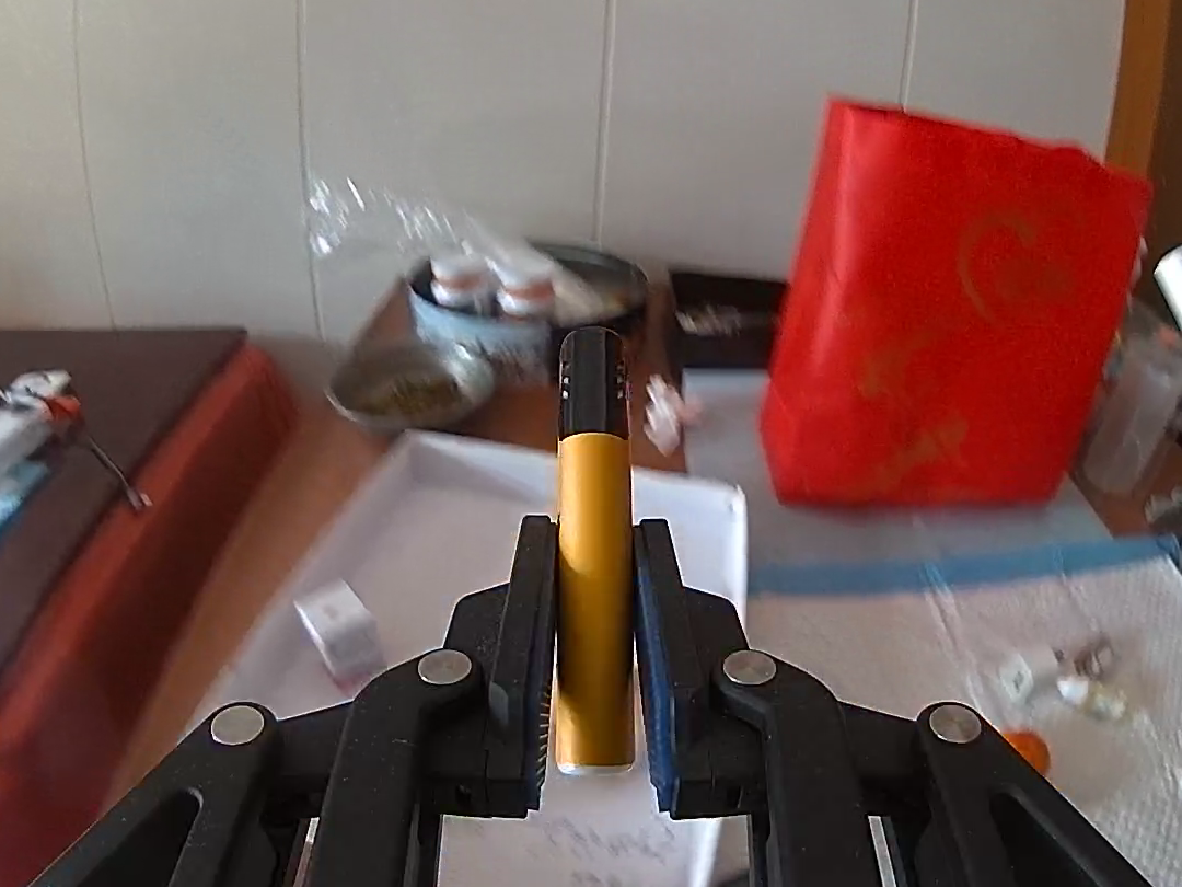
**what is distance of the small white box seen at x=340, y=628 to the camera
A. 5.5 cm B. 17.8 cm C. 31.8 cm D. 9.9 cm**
C. 31.8 cm

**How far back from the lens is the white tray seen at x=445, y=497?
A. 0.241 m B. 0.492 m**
B. 0.492 m

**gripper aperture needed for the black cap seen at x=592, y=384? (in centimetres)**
1.3 cm.

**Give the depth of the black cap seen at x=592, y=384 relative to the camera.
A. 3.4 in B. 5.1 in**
B. 5.1 in

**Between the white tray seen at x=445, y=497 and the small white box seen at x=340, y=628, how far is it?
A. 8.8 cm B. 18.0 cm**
B. 18.0 cm

